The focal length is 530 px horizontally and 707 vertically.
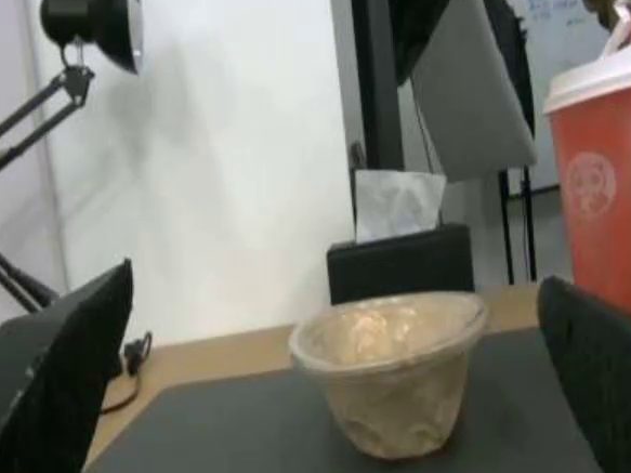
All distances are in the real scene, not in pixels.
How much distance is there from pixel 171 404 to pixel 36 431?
52.4cm

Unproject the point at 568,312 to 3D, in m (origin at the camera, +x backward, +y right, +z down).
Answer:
(-0.114, 0.054, 0.012)

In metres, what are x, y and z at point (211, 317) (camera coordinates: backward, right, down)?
(-0.921, -0.185, 0.108)

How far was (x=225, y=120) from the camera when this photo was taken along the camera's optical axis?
2.994 ft

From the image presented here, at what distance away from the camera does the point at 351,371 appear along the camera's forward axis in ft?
1.034

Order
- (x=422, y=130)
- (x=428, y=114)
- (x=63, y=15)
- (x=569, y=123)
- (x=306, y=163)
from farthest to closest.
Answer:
(x=422, y=130)
(x=428, y=114)
(x=306, y=163)
(x=63, y=15)
(x=569, y=123)

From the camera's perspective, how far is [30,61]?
90.5cm

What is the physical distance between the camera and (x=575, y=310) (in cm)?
11.2

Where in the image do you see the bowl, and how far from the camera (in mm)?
(390, 369), 310 mm

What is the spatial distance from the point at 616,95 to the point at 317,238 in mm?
568

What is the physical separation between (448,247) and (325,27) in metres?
0.360

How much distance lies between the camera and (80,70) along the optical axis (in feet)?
2.486

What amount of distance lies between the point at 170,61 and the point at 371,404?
0.719 meters

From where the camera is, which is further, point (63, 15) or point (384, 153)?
point (384, 153)

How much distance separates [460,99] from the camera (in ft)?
6.409

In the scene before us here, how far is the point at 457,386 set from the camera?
355 mm

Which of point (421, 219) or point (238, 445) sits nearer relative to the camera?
point (238, 445)

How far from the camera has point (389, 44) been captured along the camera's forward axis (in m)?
1.017
